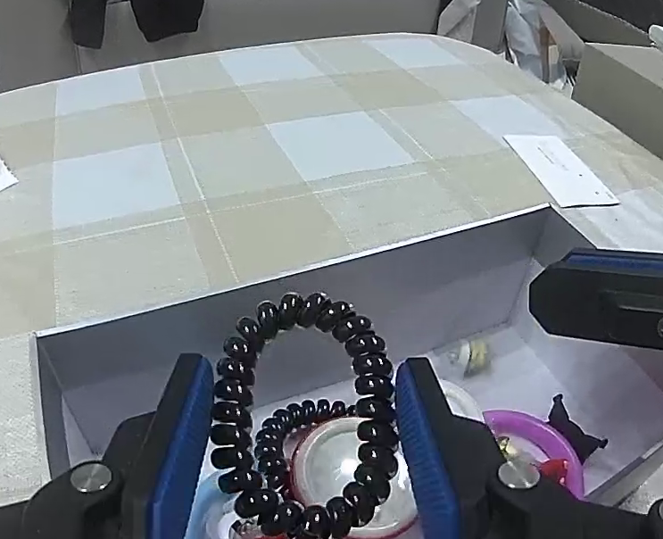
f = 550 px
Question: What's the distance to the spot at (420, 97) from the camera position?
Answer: 0.405 metres

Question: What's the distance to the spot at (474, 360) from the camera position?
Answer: 0.208 metres

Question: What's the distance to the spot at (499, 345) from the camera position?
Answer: 0.219 metres

